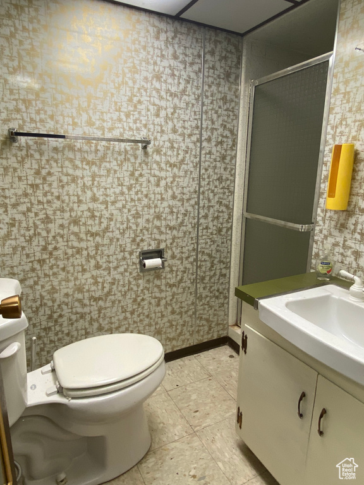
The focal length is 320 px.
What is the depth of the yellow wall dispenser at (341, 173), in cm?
133.9
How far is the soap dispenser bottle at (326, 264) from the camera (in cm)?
146.5
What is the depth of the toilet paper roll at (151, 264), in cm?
186.1
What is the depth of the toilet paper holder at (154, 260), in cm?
190.3
